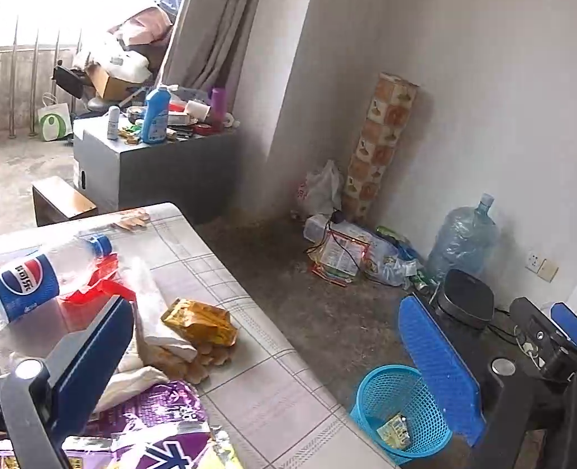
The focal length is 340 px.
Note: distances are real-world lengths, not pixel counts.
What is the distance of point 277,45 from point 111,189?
2.786 ft

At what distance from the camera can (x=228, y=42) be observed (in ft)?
4.327

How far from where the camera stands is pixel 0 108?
1472 mm

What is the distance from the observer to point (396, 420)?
770 mm

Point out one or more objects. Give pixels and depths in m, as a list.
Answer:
- table (294,402): 0.340 m
- Pepsi bottle (23,282): 0.283 m
- blue basket (383,395): 0.780 m

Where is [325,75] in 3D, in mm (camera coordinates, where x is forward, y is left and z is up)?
(1378, -168, 690)

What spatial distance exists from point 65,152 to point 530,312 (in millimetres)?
2158

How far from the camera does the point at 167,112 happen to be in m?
1.000

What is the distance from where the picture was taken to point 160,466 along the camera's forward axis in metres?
0.180

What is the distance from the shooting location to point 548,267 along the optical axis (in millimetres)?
1282

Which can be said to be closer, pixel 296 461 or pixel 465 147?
pixel 296 461

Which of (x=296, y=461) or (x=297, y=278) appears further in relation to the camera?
(x=297, y=278)

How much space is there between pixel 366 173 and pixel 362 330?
0.767 meters

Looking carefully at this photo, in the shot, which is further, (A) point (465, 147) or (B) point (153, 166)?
(A) point (465, 147)

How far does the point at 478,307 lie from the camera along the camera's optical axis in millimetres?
1092

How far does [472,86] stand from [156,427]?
1.671 m

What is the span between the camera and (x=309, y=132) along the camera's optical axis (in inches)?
59.12

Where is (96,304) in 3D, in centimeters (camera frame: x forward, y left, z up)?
(36.2, 22.9, -8.9)
